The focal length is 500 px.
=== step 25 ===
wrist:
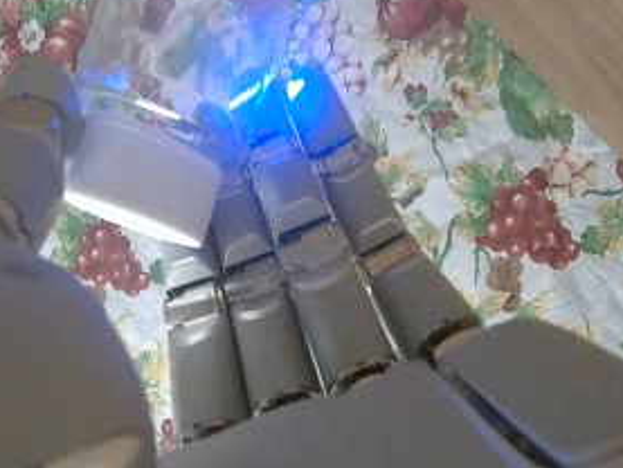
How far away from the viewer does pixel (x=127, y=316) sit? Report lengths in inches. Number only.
20.4
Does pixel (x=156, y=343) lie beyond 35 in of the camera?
nope
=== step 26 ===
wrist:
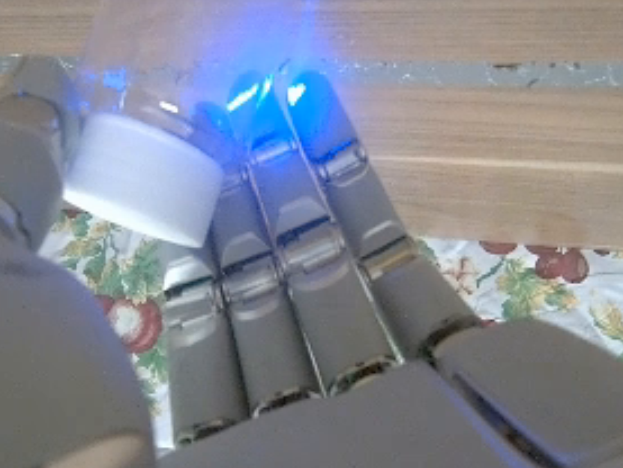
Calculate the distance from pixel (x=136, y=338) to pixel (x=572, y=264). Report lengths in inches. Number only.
17.4
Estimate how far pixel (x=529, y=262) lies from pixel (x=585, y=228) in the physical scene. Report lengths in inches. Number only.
2.5
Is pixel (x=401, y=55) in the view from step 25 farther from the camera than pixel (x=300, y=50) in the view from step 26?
yep
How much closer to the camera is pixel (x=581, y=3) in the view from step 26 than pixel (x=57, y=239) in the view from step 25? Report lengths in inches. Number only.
12.1
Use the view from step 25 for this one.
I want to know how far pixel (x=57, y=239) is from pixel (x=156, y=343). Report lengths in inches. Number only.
6.0
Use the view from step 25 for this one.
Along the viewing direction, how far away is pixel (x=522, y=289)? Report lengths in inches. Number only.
19.5
